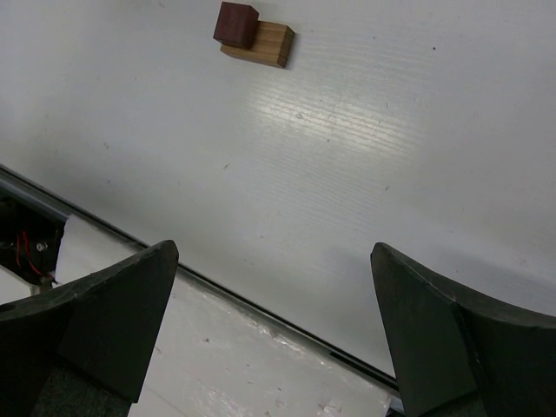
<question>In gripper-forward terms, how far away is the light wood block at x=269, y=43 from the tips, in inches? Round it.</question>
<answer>8</answer>
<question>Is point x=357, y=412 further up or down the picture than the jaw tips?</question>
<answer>down</answer>
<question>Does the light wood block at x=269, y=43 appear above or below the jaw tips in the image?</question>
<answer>above</answer>
